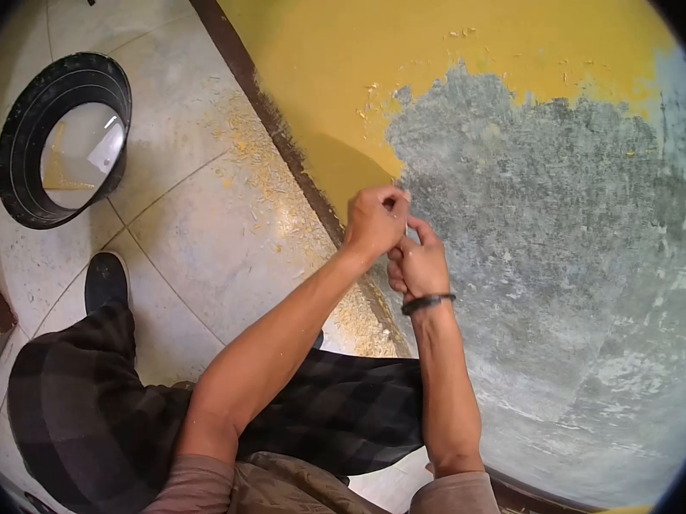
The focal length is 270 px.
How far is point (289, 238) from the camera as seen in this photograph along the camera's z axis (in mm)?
615

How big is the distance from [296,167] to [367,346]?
0.584 m

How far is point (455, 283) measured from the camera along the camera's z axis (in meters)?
0.445

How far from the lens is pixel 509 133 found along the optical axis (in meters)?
0.215

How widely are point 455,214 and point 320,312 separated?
0.231 meters

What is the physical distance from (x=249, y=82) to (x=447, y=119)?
1.428 feet

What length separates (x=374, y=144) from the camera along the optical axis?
0.368 m

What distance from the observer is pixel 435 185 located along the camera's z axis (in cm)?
34.2

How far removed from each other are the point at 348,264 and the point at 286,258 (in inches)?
13.92

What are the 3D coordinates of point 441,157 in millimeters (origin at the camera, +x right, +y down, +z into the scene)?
(126, -127, 303)

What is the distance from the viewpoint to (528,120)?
7.40 inches

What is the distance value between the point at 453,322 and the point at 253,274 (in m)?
0.446

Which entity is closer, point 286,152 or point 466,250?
point 466,250

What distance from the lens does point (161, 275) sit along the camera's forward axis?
0.446 m

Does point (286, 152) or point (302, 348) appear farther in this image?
point (286, 152)

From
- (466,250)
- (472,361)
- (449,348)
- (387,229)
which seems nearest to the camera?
(449,348)

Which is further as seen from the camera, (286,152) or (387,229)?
(286,152)

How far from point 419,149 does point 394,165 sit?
0.059 m

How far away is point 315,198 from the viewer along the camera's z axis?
1.990ft

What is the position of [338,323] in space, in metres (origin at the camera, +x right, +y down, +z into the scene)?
(-0.012, 0.189, 0.740)

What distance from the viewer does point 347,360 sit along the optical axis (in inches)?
19.91

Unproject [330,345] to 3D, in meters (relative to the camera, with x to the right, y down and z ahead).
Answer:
(-0.034, 0.253, 0.725)

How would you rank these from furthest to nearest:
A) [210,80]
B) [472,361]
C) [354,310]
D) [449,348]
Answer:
[354,310] > [472,361] > [210,80] > [449,348]
